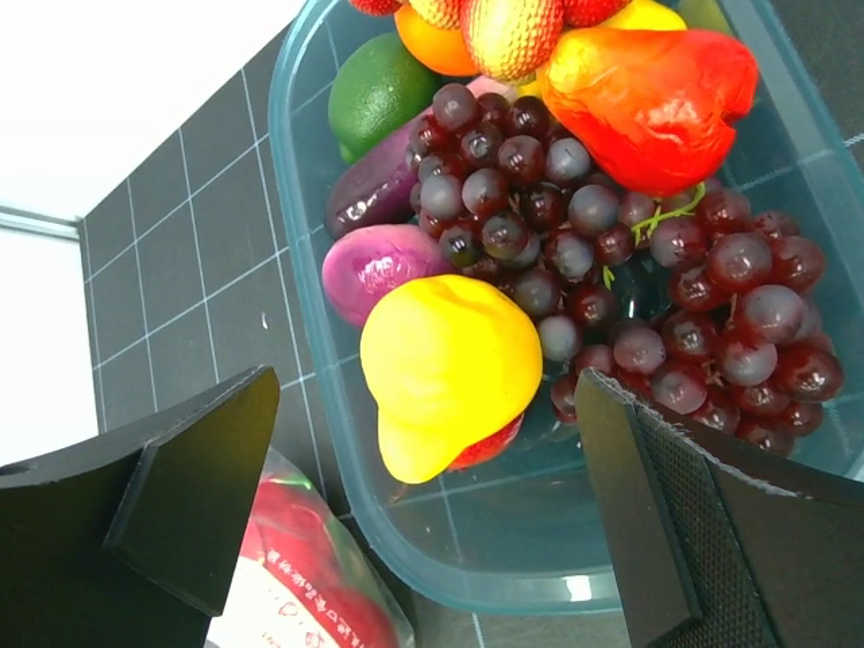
Operator: Work out the vector from the gripper's fingertips to the purple vegetable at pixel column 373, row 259, giving x, y, z in inches along the camera axes x right, y down, z forward.
Robot: (-1.1, -1.9, 4.4)
